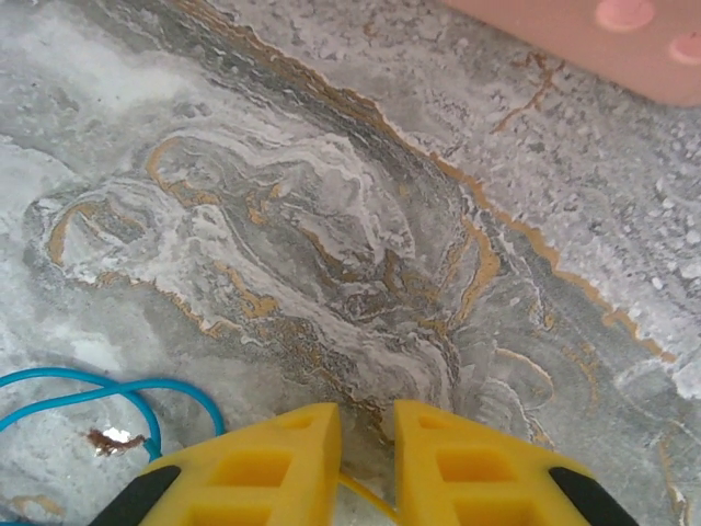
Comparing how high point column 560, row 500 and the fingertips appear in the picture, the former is lower.
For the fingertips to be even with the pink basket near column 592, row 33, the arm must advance 23 mm.
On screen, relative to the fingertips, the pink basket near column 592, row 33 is higher.
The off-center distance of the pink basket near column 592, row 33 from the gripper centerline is 43 mm to the right.
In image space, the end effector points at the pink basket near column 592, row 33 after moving up.
